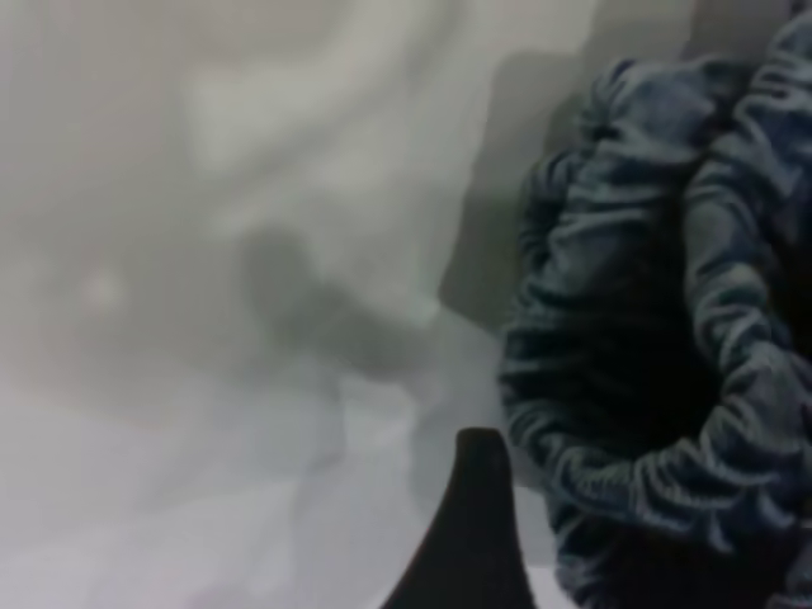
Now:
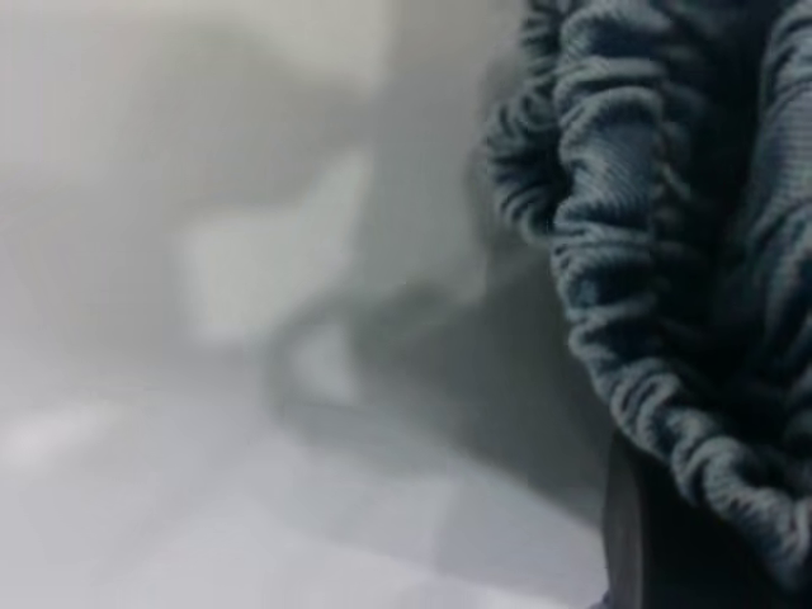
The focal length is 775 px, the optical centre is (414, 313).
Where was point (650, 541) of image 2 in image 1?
on the gripper
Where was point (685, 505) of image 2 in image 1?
on the gripper
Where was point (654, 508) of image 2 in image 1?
on the gripper
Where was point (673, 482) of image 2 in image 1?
on the gripper
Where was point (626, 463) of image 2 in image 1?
on the gripper
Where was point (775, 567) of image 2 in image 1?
on the gripper
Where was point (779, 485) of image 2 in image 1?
on the gripper
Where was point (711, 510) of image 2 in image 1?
on the gripper
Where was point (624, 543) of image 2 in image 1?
on the gripper
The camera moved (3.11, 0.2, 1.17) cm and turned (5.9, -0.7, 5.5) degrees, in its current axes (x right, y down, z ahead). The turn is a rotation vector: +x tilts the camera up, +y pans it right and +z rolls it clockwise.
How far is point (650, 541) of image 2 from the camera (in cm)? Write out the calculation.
Match in image 1: it moves with the camera, so can't triangulate
Depth ≈ 9.3 cm
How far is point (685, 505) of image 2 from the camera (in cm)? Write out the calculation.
Match in image 1: it moves with the camera, so can't triangulate
Depth ≈ 10.2 cm
